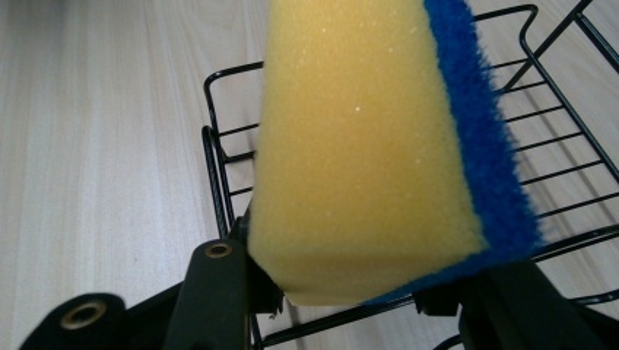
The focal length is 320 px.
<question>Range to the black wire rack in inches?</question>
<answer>It's 9.0 inches away.</answer>
